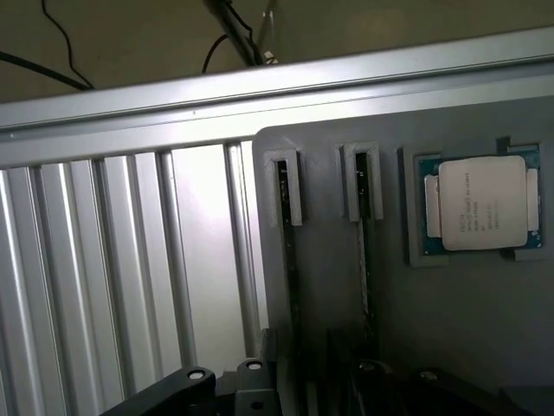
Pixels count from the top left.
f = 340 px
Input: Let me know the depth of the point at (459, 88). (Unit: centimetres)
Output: approx. 16.9 cm
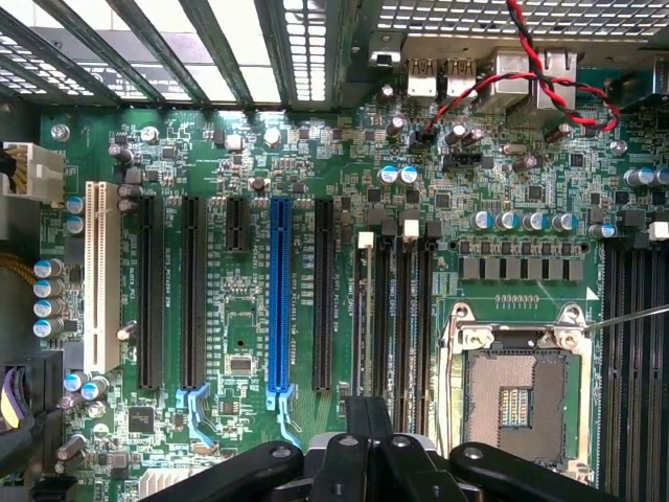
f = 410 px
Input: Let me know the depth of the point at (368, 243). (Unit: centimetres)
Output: approx. 17.9 cm
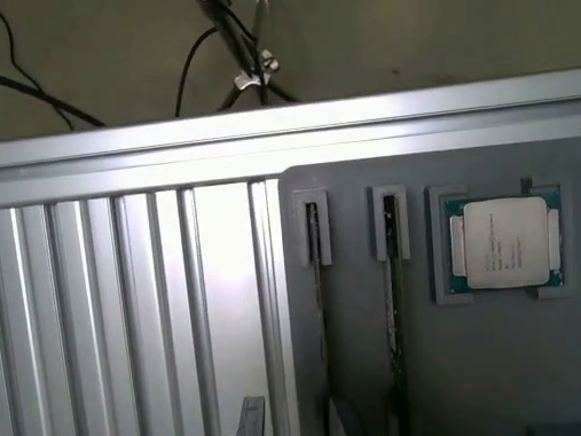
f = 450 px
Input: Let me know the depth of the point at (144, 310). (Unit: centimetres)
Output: approx. 25.2 cm
